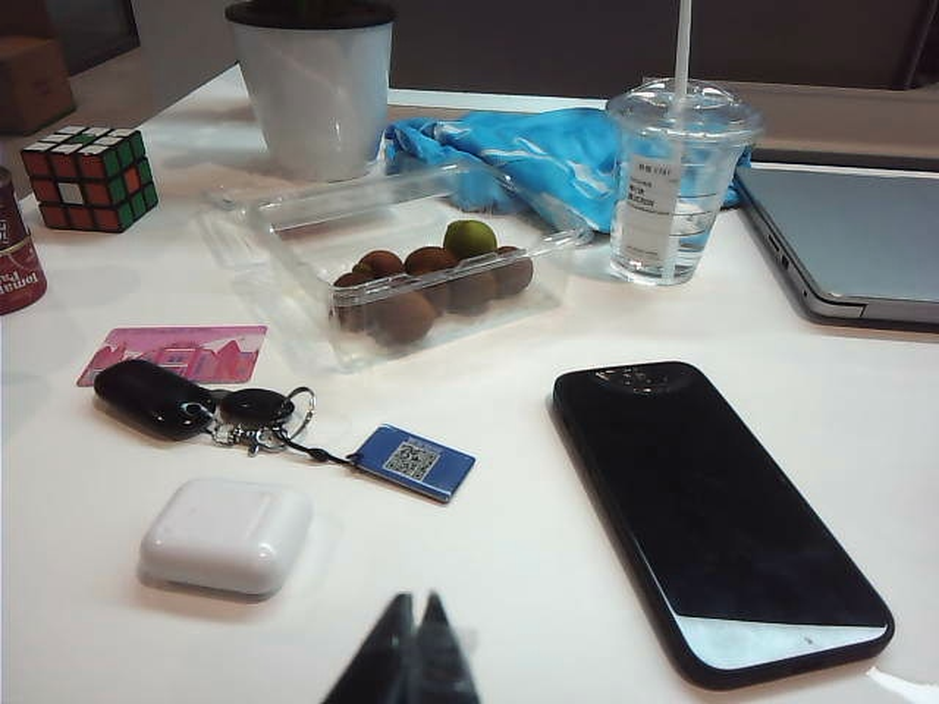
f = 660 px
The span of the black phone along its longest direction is 163 millimeters.
